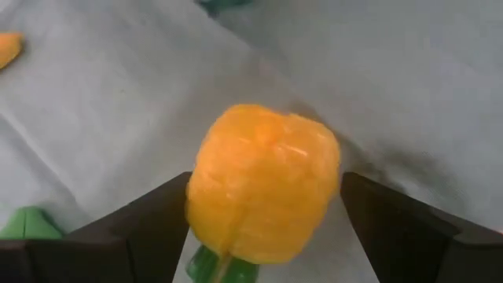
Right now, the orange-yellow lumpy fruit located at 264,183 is 3.6 cm from the gripper tips.
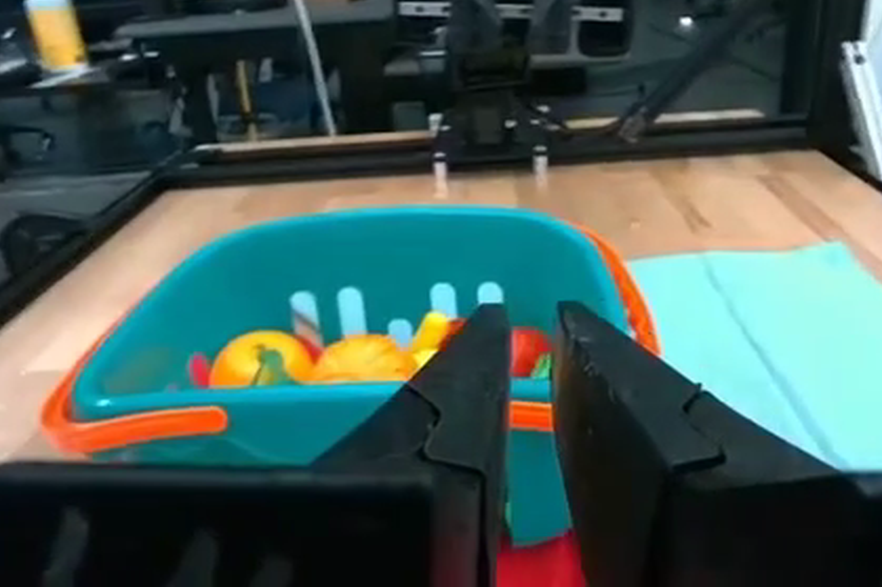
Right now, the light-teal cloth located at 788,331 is 36.6 cm from the gripper tips.
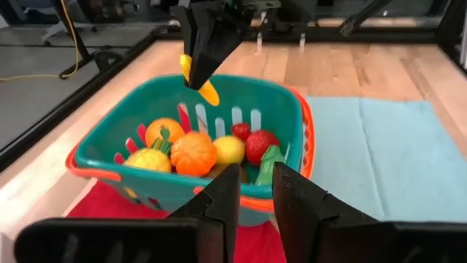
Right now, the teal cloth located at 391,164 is 27.2 cm from the gripper tips.
